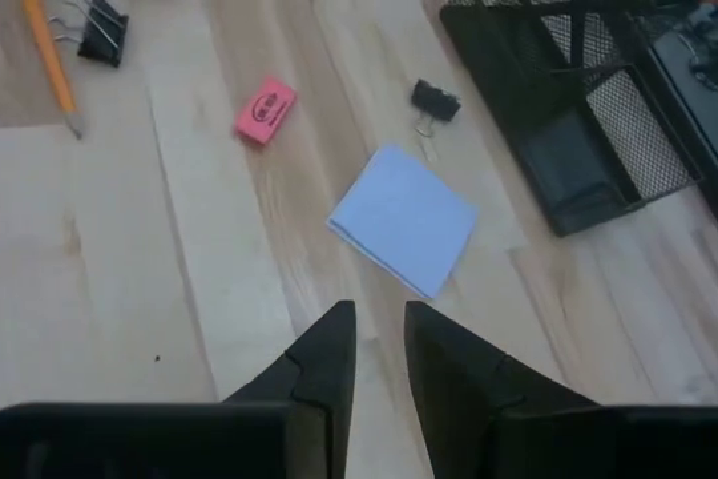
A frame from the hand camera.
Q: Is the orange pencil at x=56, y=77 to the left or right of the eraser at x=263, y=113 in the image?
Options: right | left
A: left
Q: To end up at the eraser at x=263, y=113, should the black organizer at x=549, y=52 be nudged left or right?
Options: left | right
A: left
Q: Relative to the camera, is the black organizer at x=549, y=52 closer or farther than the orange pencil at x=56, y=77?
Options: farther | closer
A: farther
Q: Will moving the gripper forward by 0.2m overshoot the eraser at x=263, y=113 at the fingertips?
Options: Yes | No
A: Yes
